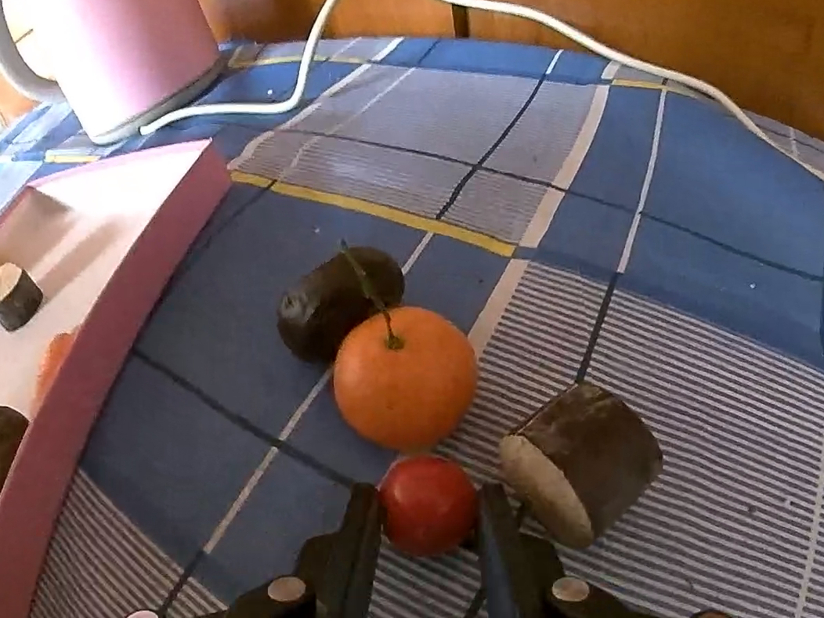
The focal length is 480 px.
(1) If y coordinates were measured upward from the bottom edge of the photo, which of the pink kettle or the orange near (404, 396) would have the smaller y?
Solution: The orange.
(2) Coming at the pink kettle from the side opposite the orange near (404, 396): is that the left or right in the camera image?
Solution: Left.
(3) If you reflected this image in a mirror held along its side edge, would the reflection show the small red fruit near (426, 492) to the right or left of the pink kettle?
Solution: Left.
